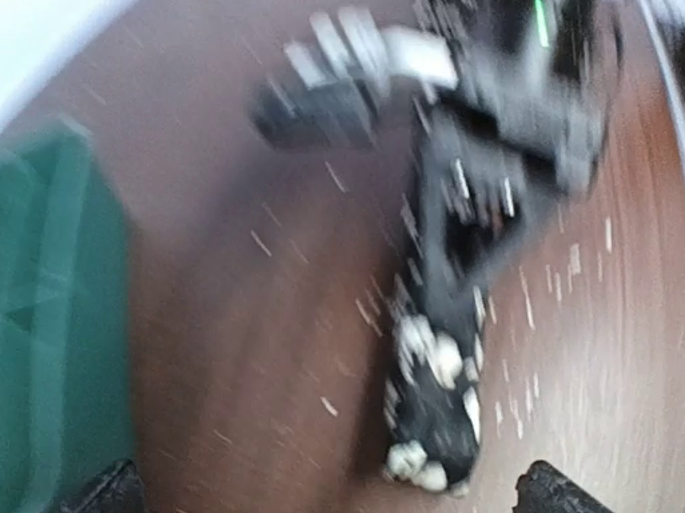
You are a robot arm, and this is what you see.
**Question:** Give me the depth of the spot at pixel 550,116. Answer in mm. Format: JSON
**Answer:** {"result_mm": 142}

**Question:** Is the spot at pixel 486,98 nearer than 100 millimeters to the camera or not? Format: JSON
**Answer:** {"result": false}

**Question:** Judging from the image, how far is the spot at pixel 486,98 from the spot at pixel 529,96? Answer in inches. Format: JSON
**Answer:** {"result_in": 0.6}

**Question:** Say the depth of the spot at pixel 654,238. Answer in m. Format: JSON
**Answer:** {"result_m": 0.233}

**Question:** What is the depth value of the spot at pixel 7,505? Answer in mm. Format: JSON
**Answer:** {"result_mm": 154}

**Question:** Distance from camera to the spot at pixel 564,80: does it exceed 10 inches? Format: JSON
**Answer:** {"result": false}

